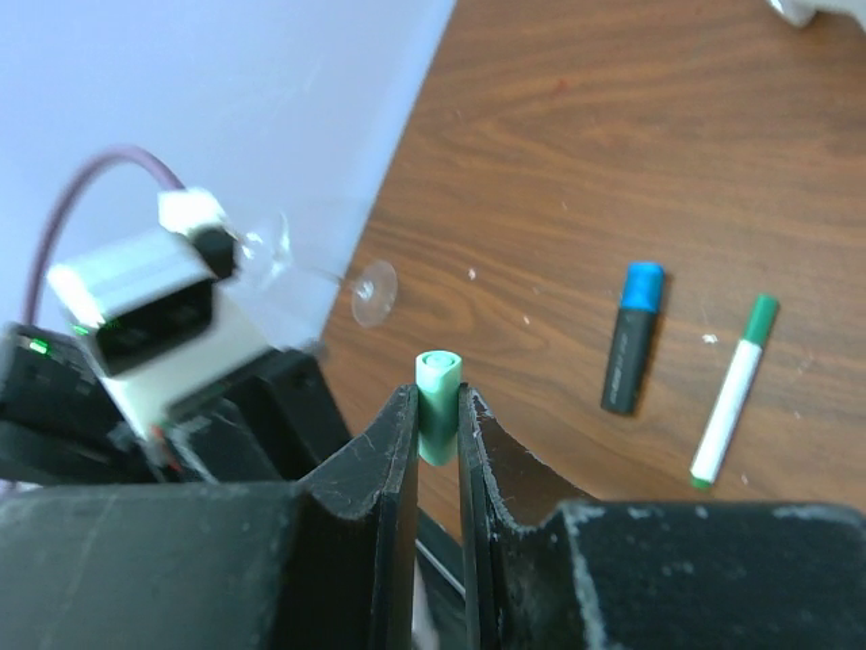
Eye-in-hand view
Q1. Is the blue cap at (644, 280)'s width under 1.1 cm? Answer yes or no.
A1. no

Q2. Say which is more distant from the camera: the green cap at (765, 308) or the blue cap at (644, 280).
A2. the blue cap

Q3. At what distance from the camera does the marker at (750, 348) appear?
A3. about 31.5 cm

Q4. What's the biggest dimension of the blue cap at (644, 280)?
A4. about 3.4 cm

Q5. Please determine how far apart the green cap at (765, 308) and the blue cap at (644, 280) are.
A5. about 7.6 cm

